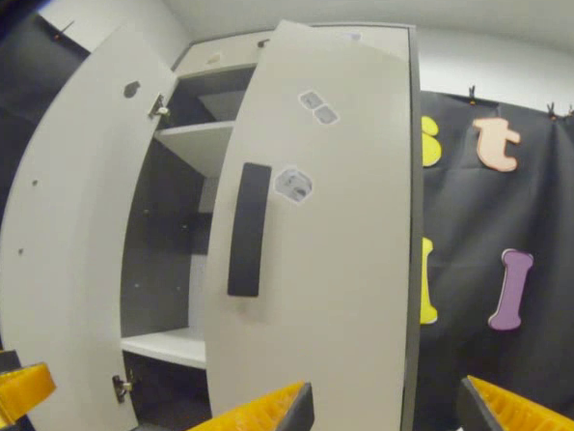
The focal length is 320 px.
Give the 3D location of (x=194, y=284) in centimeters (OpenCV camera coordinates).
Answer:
(-24.7, 18.7, 75.8)

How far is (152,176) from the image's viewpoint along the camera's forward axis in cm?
59.5

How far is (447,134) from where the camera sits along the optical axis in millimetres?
959

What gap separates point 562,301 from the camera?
0.632 metres

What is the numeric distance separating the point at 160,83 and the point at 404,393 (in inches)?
29.12

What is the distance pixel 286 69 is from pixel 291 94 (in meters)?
0.064

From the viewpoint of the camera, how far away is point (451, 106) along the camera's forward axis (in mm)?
1005

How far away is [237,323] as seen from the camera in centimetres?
33.4

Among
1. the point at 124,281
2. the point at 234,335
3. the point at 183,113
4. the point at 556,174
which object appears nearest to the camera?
the point at 234,335

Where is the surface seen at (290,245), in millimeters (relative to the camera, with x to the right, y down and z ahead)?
(4, 40, 361)

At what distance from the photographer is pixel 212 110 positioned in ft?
2.425

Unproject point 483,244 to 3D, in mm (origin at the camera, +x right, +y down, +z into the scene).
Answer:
(585, 86, 786)

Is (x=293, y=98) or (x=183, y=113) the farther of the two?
(x=183, y=113)

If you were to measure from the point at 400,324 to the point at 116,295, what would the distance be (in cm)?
49.1

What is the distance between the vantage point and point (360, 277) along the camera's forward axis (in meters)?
0.361

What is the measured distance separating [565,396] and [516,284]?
0.501 m

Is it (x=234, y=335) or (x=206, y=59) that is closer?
(x=234, y=335)

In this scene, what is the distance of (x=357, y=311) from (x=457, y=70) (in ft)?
4.388

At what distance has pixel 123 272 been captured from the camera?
523mm

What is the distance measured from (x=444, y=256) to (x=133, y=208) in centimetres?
81.8

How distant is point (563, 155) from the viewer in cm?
76.7

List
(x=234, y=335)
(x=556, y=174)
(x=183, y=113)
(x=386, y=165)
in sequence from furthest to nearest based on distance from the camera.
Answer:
(x=556, y=174), (x=183, y=113), (x=386, y=165), (x=234, y=335)
